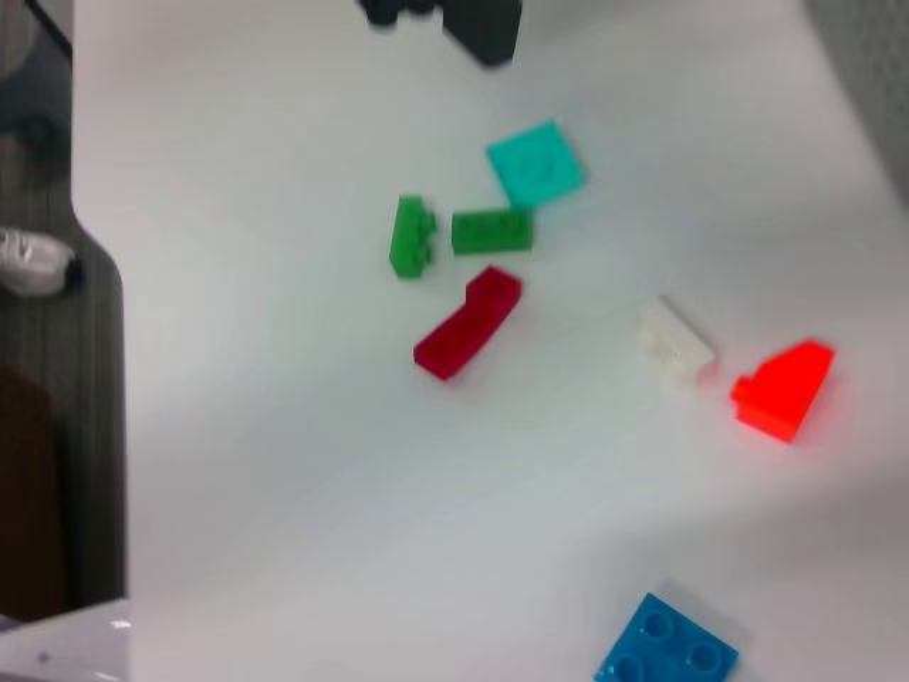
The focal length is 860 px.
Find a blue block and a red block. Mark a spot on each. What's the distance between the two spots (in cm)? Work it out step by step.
Blue block: pixel (663, 647), depth ≈ 25.8 cm
Red block: pixel (774, 398), depth ≈ 28.3 cm
Difference across the image ≈ 8.4 cm
Depth difference = 28.3 - 25.8 = 2.5 cm
Distance = √(difference across the image² + depth difference²) = √(8.4² + 2.5²) = 8.8 cm
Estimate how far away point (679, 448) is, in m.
0.294
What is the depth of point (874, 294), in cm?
30.7
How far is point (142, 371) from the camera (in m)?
0.351
